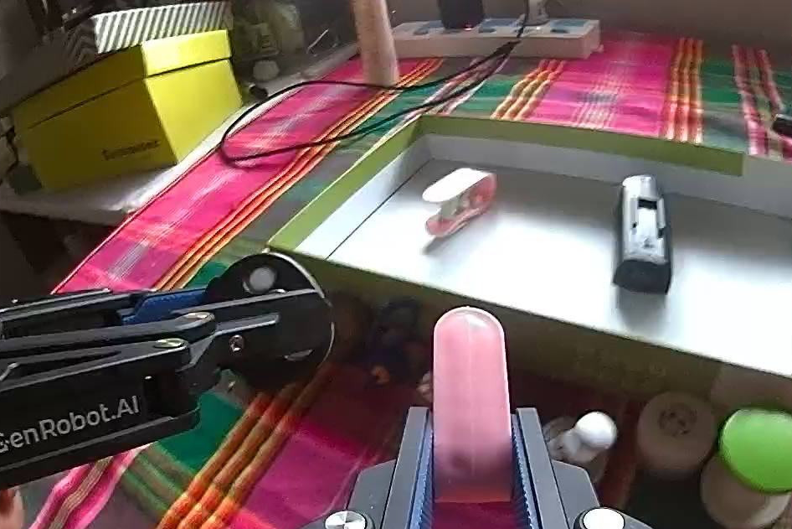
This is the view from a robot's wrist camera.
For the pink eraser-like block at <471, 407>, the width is 2 cm.
